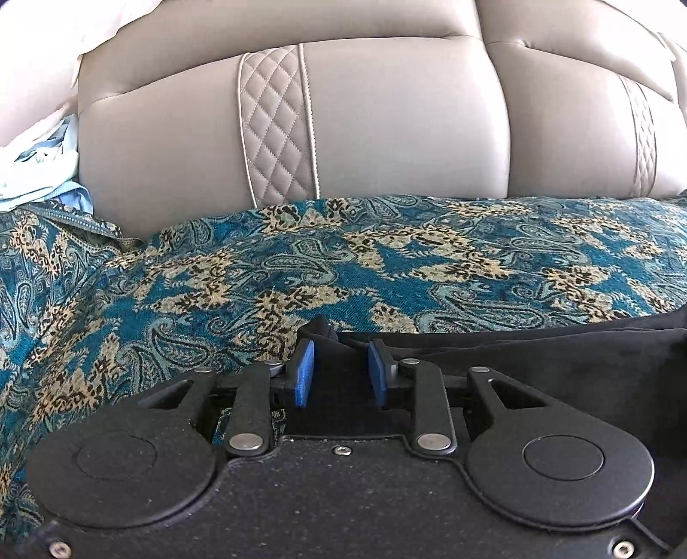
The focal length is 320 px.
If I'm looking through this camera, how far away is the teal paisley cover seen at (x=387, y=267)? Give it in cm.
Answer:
25.7 cm
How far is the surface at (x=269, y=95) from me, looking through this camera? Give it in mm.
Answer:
342 mm
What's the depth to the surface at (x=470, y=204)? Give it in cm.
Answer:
37.8 cm
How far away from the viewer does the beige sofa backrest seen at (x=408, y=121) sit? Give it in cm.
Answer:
36.7 cm
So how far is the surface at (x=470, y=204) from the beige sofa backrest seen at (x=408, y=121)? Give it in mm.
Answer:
132 mm
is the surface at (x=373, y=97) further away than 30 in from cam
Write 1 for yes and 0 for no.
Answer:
0
